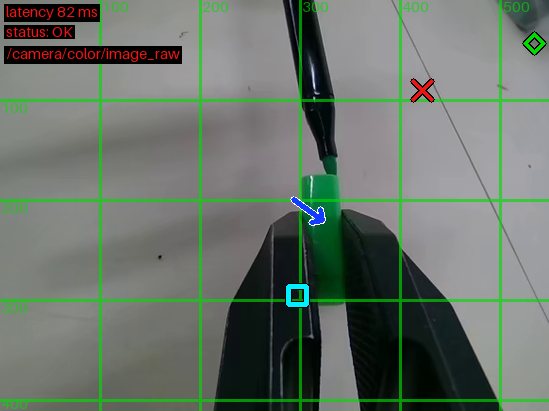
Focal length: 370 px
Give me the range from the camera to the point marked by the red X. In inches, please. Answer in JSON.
{"estimate_in": 10.3}
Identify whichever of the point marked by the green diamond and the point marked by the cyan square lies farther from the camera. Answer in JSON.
{"estimate": "point marked by the green diamond"}
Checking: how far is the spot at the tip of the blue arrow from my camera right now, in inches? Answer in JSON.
{"estimate_in": 3.7}
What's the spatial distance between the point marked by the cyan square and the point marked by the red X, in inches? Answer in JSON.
{"estimate_in": 9.4}
